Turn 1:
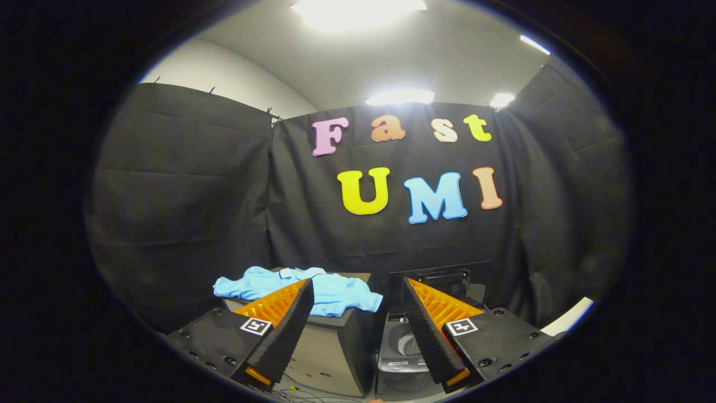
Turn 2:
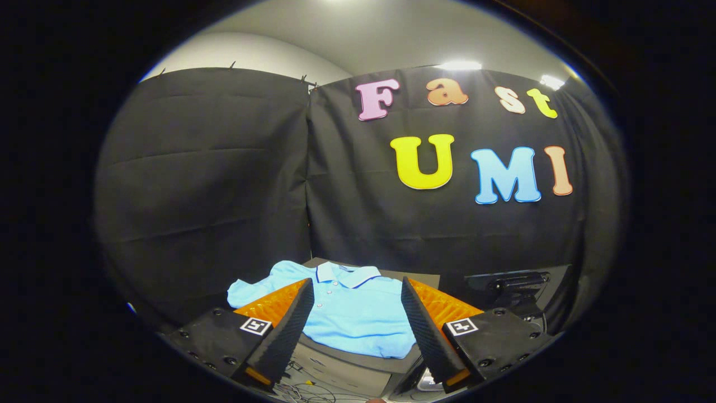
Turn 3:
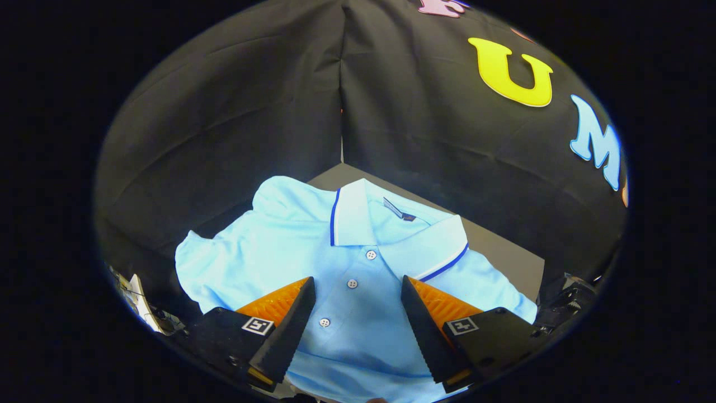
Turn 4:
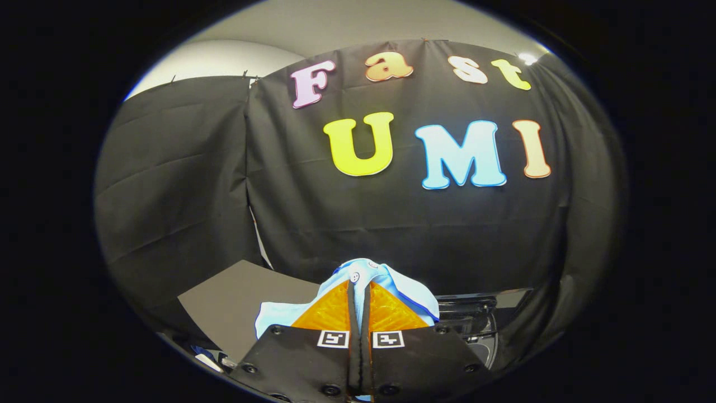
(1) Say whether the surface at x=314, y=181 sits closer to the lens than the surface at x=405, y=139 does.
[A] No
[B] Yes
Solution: A
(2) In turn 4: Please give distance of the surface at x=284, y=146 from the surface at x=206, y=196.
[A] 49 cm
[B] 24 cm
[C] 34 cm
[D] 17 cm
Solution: A
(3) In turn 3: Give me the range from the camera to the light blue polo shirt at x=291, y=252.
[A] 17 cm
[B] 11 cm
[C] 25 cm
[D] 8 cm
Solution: A
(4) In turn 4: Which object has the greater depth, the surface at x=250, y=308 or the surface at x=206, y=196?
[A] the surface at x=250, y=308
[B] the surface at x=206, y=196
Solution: B
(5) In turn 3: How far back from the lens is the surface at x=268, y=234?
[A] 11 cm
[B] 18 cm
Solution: B
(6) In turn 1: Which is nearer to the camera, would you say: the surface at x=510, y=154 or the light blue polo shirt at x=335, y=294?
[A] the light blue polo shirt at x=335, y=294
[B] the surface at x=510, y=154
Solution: A
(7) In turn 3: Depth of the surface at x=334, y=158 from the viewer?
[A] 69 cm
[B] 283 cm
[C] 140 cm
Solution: A
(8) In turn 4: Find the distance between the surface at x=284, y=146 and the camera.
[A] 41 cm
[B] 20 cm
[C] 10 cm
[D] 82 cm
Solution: D
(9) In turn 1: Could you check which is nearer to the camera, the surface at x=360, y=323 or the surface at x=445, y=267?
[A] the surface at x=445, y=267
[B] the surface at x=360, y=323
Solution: B
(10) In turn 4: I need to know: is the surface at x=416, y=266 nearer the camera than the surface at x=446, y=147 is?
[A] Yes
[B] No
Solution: B
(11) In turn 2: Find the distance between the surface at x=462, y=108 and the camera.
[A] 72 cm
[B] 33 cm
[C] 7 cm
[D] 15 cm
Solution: A
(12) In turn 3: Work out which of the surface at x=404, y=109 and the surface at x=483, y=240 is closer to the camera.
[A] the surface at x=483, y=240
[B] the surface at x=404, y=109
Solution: A
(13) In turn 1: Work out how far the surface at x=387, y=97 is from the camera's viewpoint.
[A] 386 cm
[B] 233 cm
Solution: B
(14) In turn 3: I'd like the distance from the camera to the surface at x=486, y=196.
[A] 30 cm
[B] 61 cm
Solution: B
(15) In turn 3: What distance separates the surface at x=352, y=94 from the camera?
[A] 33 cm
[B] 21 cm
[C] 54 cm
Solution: C
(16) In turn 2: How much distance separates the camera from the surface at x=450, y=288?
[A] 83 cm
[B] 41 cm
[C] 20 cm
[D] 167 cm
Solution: A
